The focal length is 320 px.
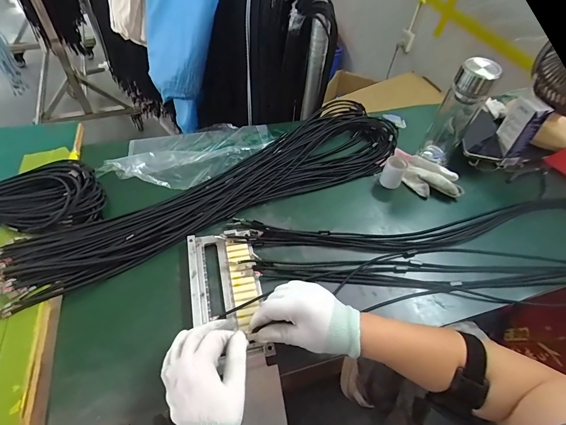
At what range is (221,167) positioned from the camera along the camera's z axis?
61.0cm

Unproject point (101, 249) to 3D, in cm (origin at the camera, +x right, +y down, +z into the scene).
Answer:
(-27.2, 5.5, 47.8)

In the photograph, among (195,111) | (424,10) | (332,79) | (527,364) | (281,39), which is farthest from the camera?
(332,79)

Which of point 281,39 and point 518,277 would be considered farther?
point 281,39

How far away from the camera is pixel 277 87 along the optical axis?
27.57 inches

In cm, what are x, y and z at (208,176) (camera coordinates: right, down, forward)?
(-14.1, -6.8, 60.0)

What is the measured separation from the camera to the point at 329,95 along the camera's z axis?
2013 millimetres

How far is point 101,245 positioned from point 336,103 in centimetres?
59.2

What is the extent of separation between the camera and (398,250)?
527 mm

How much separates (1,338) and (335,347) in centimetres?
40.7

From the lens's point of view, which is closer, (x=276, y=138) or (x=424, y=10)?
(x=276, y=138)

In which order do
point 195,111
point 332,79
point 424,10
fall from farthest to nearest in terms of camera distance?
point 332,79 → point 424,10 → point 195,111

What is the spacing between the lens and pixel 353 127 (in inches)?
28.17

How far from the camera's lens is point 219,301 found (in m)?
0.459

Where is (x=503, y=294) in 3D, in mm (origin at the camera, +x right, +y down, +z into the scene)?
(349, 130, 504)

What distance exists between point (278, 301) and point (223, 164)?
0.326m

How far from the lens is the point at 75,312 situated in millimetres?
427

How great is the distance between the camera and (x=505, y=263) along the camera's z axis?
546 millimetres

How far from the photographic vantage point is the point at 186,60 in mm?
791

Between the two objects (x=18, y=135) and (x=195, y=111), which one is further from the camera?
(x=195, y=111)

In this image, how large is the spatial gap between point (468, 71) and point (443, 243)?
29.2 centimetres

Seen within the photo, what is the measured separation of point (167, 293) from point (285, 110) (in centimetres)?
46.5

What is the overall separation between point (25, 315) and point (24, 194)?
0.193m
